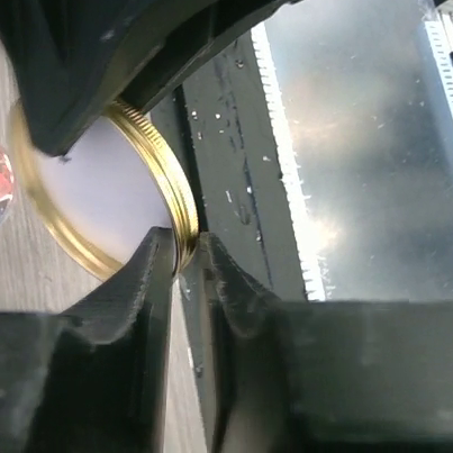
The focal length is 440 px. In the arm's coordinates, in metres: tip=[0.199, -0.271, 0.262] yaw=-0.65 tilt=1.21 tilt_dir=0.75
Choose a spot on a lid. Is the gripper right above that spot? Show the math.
Lid: at (119, 186)
Spot straight below the gripper: (184, 239)
Offset right in the picture ~ -0.024 m
Offset up in the picture ~ 0.015 m
Picture right, in the arm's axes = (cos(yaw), sin(yaw)) = (cos(-0.65), sin(-0.65)) = (0.796, -0.605)
Picture up, in the arm's axes = (-sin(yaw), cos(yaw)) = (0.605, 0.796)
Move = offset right * picture right + offset up * picture up = -0.024 * (0.796, -0.605) + 0.015 * (0.605, 0.796) = (-0.010, 0.026) m
Target = tip + move = (0.199, -0.271) + (-0.010, 0.026) = (0.189, -0.245) m
Distance to move = sqrt((-0.010)**2 + 0.026**2) = 0.028 m
Lined up (within 0.02 m)? 0.028 >= 0.02, so no
